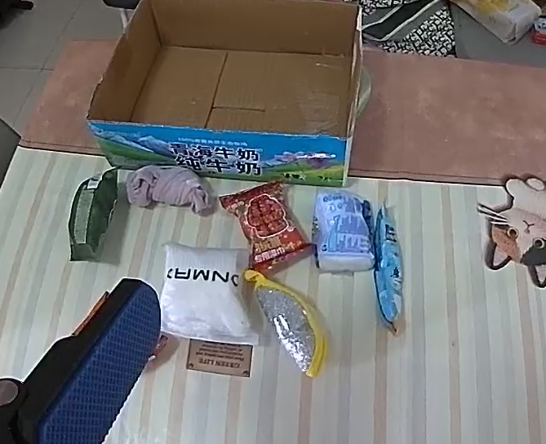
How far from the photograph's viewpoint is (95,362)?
0.093 meters

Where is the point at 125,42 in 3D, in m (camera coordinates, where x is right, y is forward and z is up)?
(-0.223, 0.681, 0.249)

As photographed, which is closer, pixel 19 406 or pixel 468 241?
pixel 19 406

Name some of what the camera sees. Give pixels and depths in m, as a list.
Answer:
- open empty cardboard box (231,83): 0.756 m

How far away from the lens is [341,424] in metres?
0.532

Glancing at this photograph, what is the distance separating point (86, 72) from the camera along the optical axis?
2.627 ft

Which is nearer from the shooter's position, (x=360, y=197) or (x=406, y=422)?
(x=406, y=422)

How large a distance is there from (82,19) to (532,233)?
2009 mm

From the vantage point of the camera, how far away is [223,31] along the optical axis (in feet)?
2.483

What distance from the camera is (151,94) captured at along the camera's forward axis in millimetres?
756

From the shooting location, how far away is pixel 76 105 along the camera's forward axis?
30.25 inches

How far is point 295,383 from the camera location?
0.557m

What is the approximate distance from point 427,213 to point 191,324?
331 millimetres

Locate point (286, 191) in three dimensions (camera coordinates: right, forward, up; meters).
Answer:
(0.017, 0.669, 0.040)

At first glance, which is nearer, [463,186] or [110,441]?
[110,441]

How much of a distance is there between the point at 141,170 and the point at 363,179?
0.295 metres

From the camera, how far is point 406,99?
73.0 centimetres

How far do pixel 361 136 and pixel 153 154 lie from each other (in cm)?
29.0
